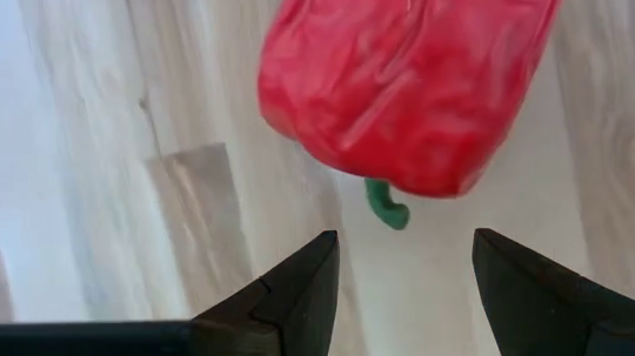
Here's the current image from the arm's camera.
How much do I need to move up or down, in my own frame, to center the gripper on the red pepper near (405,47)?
up by 55 mm
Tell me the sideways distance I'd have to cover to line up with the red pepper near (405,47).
left by 3 mm
